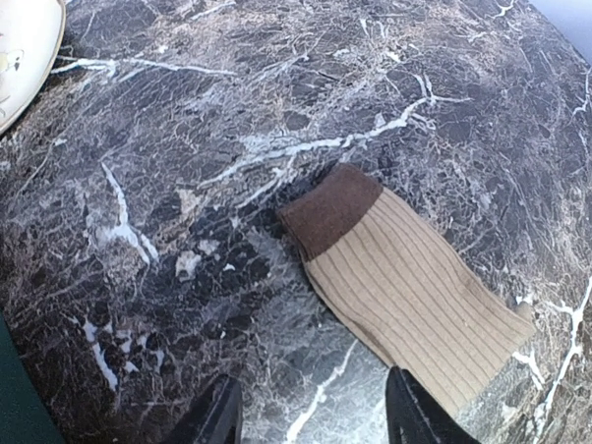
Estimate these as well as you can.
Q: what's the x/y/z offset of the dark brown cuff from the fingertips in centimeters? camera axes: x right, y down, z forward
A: [0.5, -4.8, 8.1]
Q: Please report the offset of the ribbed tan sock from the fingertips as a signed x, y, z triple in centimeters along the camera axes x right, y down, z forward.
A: [4.5, -1.3, 9.1]
